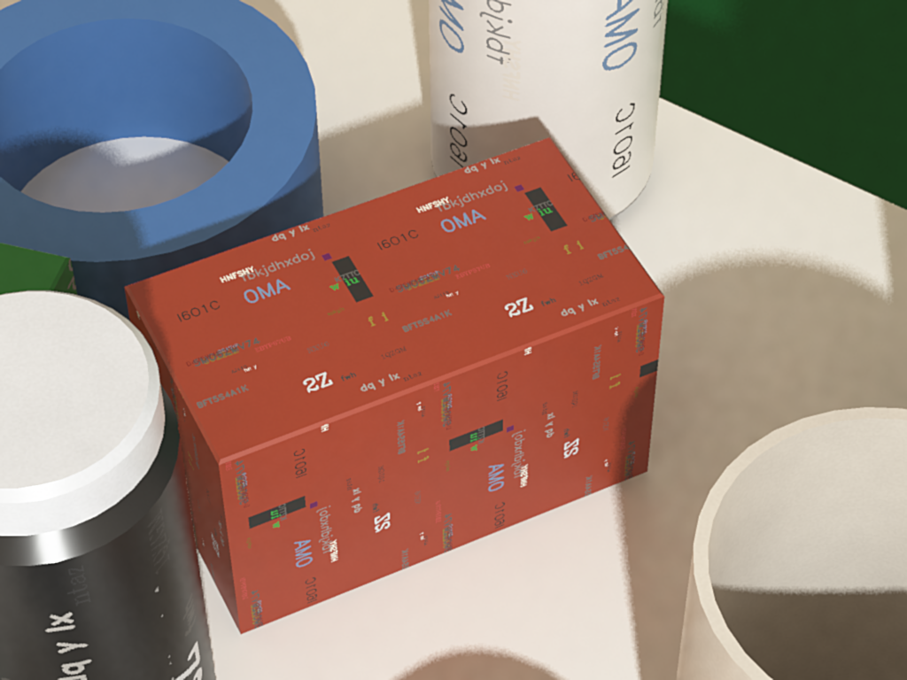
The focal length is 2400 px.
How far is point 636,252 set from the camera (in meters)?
0.694

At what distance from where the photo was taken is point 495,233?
23.61 inches

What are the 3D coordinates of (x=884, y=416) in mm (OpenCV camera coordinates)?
(92, 16, 513)

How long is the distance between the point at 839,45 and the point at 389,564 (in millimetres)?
623

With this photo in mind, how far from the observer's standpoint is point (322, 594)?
613 mm

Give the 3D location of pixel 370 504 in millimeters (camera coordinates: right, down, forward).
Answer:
(-20, 41, 594)

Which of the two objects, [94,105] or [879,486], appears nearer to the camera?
[879,486]

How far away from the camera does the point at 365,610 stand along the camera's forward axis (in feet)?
2.016

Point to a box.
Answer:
(403, 377)

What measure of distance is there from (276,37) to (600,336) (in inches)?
6.07

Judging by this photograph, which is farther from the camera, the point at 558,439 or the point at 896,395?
the point at 896,395

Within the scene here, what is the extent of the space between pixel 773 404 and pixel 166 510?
218 mm

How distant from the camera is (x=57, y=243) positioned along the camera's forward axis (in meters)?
0.632

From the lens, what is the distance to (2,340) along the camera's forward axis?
49.3cm

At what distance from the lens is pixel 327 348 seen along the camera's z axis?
1.889ft

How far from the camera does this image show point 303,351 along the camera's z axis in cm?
57.5

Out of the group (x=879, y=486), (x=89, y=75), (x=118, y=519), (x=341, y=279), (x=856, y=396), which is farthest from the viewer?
(x=89, y=75)

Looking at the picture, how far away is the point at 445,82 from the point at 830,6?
528mm
